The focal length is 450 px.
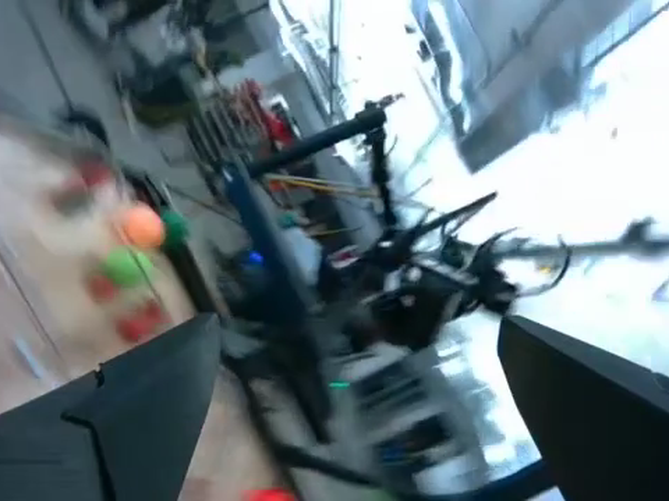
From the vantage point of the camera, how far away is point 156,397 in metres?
0.07

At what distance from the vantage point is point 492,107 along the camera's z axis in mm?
3372

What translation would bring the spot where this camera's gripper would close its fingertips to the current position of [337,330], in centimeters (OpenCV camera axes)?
(-0.2, 10.5, 59.8)

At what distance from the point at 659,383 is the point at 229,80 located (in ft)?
10.42

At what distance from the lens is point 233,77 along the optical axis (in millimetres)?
2950

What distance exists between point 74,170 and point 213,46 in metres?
2.87

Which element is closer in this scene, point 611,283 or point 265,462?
point 265,462

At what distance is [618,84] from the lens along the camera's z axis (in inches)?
119.89

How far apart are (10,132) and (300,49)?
2929 mm

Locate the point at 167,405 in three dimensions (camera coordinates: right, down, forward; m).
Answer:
(-0.029, 0.027, 0.077)

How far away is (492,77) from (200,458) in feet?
11.60

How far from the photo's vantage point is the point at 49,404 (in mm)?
61

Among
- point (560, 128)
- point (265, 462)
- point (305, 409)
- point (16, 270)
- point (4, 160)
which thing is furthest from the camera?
point (560, 128)

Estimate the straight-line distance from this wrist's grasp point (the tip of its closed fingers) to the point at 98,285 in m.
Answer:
0.35

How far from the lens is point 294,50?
3.02 metres

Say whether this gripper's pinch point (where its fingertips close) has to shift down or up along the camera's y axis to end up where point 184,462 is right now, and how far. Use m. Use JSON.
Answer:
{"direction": "down", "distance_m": 0.020}

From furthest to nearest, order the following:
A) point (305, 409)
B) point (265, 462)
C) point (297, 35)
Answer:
point (297, 35), point (305, 409), point (265, 462)

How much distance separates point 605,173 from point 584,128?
0.34 metres

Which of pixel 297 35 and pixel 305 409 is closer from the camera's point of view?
pixel 305 409

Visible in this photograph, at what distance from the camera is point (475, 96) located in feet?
11.14

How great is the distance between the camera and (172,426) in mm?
79

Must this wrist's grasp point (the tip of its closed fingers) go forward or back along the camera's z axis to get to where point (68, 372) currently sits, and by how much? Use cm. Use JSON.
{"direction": "forward", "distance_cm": 19.2}

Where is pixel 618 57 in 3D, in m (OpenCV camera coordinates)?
(1.876, -1.278, 3.032)

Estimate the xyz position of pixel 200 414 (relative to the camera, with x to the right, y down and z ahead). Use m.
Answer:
(-0.028, 0.034, 0.092)

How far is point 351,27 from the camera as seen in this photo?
330.6 centimetres

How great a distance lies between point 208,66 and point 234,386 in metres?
2.85

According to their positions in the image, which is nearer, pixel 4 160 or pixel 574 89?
pixel 4 160
